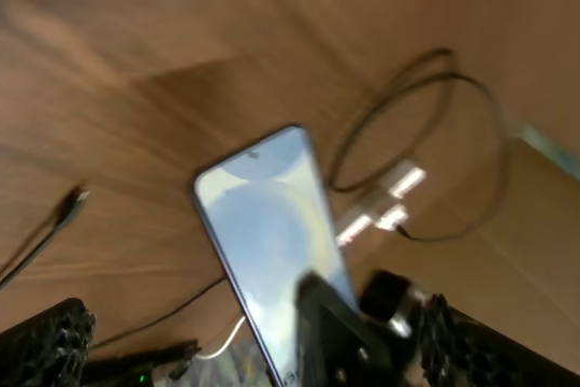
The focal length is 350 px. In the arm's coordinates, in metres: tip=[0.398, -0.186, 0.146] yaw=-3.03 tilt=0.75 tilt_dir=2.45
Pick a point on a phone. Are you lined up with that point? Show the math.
Phone: pixel (258, 191)
Spot straight below the gripper: (90, 40)
Gap right in the picture ~ 0.042 m
Gap up in the picture ~ -0.055 m
Picture right, in the arm's axes = (cos(yaw), sin(yaw)) = (cos(-3.03), sin(-3.03)) = (-0.994, -0.111)
Picture up, in the arm's axes = (-sin(yaw), cos(yaw)) = (0.111, -0.994)
Move = gap right * picture right + gap up * picture up = 0.042 * (-0.994, -0.111) + (-0.055) * (0.111, -0.994) = (-0.048, 0.050) m
Target = tip + move = (0.398, -0.186) + (-0.048, 0.050) = (0.350, -0.136) m
Distance to move = sqrt((-0.048)**2 + 0.050**2) = 0.069 m
Lined up (within 0.02 m)? 0.069 >= 0.02, so no
